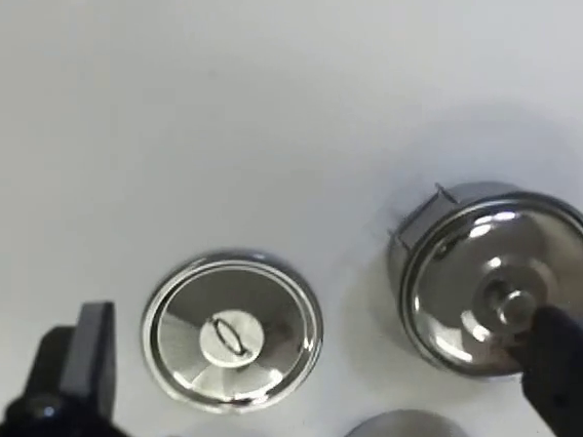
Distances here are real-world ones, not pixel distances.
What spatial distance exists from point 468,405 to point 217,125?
0.224 m

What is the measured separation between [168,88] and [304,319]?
14.8 centimetres

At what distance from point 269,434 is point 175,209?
15.2 centimetres

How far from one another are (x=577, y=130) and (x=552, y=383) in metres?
0.275

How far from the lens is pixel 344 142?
394 mm

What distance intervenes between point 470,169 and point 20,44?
236 millimetres

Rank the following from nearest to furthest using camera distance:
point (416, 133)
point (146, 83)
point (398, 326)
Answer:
point (146, 83), point (416, 133), point (398, 326)

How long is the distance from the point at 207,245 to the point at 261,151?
5.9 cm

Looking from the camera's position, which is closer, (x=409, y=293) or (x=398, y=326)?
(x=409, y=293)

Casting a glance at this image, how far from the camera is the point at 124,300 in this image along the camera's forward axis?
0.407 meters

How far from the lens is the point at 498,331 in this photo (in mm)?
395

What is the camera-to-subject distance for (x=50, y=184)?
0.379m

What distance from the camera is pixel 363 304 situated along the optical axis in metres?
0.427

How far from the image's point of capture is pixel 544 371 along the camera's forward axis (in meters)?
0.163

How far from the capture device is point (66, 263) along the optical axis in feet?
1.296

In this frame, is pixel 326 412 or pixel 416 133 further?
pixel 326 412

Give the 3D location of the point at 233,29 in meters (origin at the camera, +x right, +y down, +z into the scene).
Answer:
(-0.029, -0.092, 0.367)

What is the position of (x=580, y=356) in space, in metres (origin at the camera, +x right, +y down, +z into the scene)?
(0.053, 0.026, 0.150)

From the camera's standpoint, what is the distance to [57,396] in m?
0.111

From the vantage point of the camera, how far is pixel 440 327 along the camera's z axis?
393 millimetres

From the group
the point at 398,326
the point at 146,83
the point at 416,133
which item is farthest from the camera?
the point at 398,326

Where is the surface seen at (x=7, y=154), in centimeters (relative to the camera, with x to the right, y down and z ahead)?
(-14.5, -3.3, 37.1)

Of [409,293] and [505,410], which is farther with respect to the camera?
[505,410]
